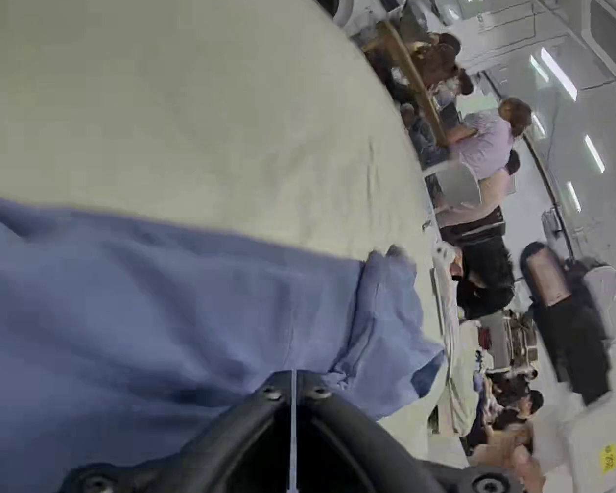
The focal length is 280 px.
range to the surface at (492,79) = 109 inches
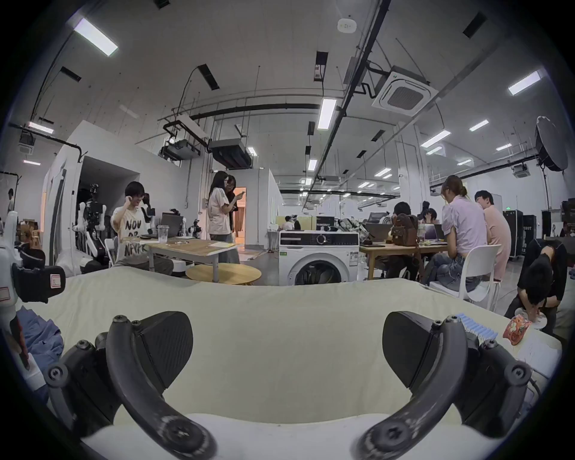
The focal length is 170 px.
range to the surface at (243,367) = 11 inches
